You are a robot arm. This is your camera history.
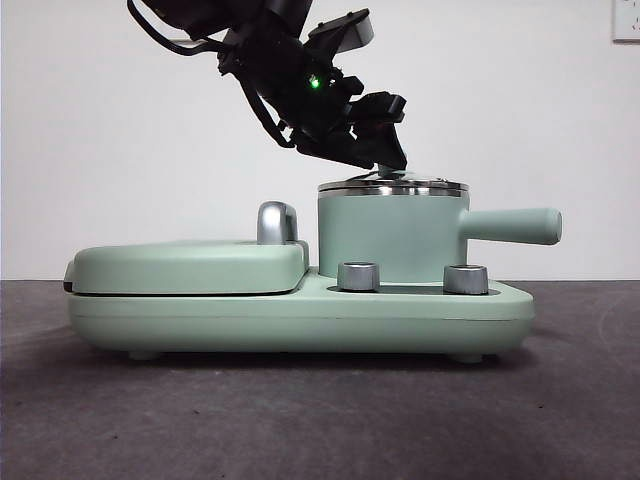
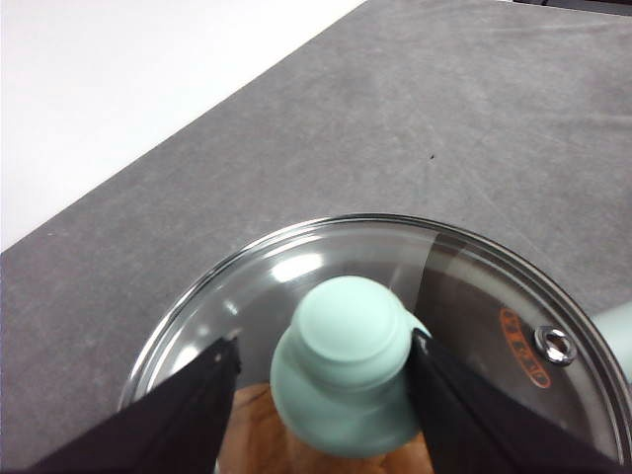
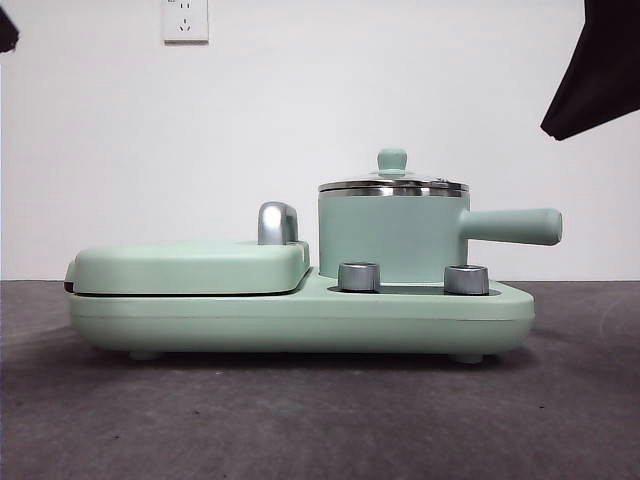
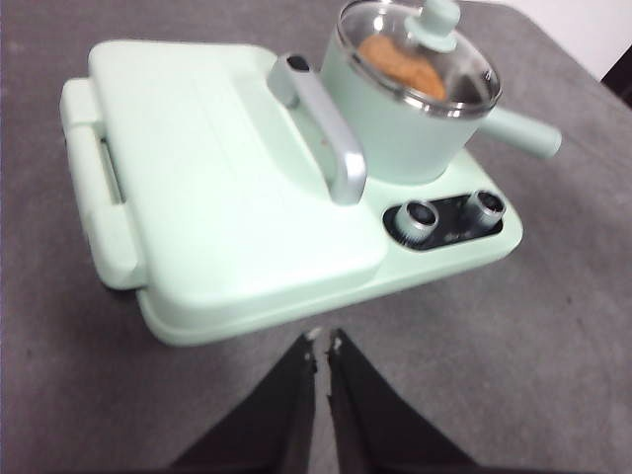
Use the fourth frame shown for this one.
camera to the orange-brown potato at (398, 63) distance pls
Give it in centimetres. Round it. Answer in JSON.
{"estimate_cm": 37}
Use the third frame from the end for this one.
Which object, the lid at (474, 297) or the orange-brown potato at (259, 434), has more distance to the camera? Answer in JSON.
{"estimate": "lid"}
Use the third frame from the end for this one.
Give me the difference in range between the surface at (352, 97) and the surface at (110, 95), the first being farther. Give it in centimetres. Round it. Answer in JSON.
{"estimate_cm": 8}
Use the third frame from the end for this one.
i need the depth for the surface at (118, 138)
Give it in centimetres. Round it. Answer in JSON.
{"estimate_cm": 48}
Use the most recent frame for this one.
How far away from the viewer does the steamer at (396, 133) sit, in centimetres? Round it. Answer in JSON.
{"estimate_cm": 37}
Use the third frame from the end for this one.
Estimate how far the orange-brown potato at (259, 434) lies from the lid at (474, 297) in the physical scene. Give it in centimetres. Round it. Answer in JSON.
{"estimate_cm": 9}
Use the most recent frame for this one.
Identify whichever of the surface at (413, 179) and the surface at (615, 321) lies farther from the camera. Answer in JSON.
{"estimate": "surface at (615, 321)"}
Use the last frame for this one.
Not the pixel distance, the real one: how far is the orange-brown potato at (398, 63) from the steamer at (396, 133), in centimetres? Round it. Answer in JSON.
{"estimate_cm": 6}
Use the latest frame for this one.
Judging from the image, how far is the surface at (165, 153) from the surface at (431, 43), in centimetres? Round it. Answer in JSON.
{"estimate_cm": 23}
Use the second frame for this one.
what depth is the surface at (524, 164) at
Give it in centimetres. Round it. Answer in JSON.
{"estimate_cm": 42}
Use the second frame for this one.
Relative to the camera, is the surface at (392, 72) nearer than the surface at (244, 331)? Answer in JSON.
{"estimate": false}
